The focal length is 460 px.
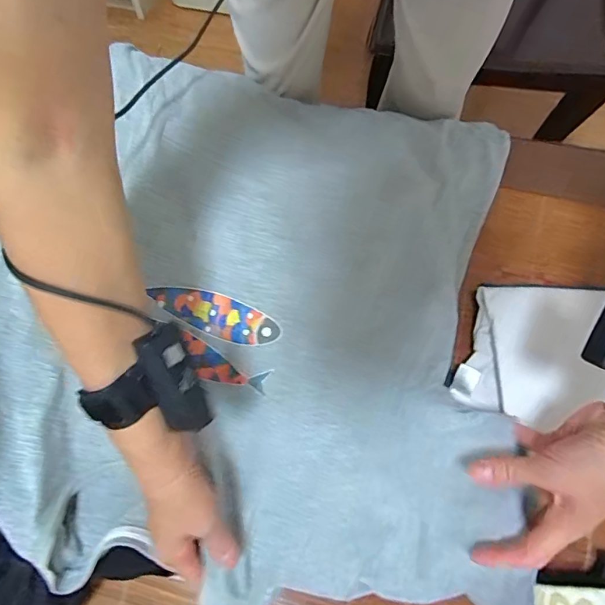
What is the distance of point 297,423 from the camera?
45.3cm

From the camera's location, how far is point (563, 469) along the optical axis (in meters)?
0.327

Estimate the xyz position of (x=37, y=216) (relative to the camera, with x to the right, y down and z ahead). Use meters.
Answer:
(-0.154, -0.050, 0.253)

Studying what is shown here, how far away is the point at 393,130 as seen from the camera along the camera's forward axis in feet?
1.931

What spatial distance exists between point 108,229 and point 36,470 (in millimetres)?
236

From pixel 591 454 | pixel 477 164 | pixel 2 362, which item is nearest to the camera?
pixel 591 454

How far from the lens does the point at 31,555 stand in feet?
1.215

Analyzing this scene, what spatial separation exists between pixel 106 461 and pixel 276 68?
513mm

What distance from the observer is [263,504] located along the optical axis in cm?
43.6

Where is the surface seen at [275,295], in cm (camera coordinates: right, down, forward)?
(-2.9, -0.8, 47.2)

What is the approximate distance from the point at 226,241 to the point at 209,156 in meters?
0.097

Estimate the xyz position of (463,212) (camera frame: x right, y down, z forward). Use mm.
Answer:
(187, -108, 549)

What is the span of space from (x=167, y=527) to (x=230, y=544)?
0.059 meters

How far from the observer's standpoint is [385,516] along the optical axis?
0.442m

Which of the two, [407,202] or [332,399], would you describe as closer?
[332,399]

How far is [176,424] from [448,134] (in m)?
0.483

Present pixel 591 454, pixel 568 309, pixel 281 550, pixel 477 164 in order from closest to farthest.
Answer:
pixel 591 454 < pixel 281 550 < pixel 568 309 < pixel 477 164

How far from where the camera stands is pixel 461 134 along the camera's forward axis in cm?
57.5

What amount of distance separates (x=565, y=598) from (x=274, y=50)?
653 mm

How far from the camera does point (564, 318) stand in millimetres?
486

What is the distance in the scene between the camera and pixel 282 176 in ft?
1.634

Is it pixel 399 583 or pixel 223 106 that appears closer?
pixel 399 583

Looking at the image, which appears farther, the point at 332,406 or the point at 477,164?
the point at 477,164
